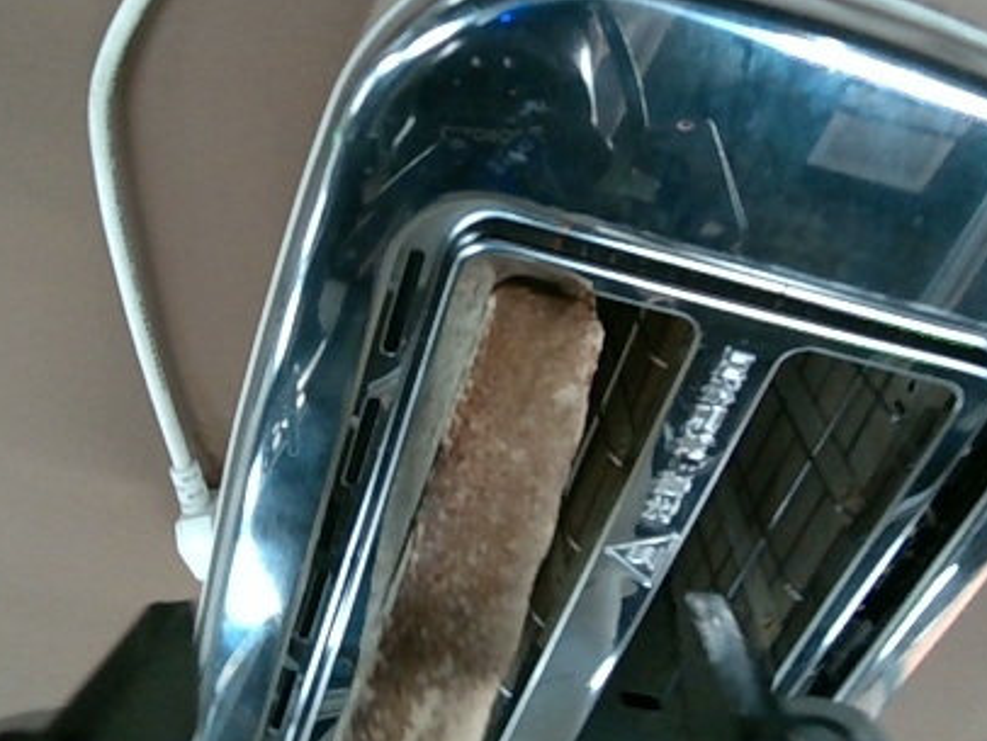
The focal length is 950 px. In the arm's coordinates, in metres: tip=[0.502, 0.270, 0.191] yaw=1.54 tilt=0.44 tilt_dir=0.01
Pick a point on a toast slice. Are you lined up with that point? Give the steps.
Toast slice: at (467, 555)
Going straight down, the gripper lands at: (444, 628)
Error right in the picture ≈ 0.005 m
Error up in the picture ≈ 0.037 m
Picture right, in the arm's axes = (cos(yaw), sin(yaw)) = (cos(1.54), sin(1.54)) = (0.031, 1.000)
Picture up, in the arm's axes = (-sin(yaw), cos(yaw)) = (-1.000, 0.031)
Move = error right × picture right + error up × picture up = 0.005 × (0.031, 1.000) + 0.037 × (-1.000, 0.031) = (-0.037, 0.006) m
Goal = tip + move = (0.502, 0.270) + (-0.037, 0.006) = (0.465, 0.276) m
Length of the move = √((-0.037)² + 0.006²) = 0.037 m
Lined up (within 0.02 m)? 0.037 ≥ 0.02, so no
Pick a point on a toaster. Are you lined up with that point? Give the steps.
Toaster: at (691, 168)
Going straight down, the gripper lands at: (444, 628)
Error right in the picture ≈ 0.040 m
Error up in the picture ≈ 0.078 m
Picture right, in the arm's axes = (cos(yaw), sin(yaw)) = (cos(1.54), sin(1.54)) = (0.031, 1.000)
Picture up, in the arm's axes = (-sin(yaw), cos(yaw)) = (-1.000, 0.031)
Move = error right × picture right + error up × picture up = 0.040 × (0.031, 1.000) + 0.078 × (-1.000, 0.031) = (-0.077, 0.042) m
Goal = tip + move = (0.502, 0.270) + (-0.077, 0.042) = (0.425, 0.312) m
Length of the move = √((-0.077)² + 0.042²) = 0.088 m
Lined up (within 0.02 m)? 0.088 ≥ 0.02, so no
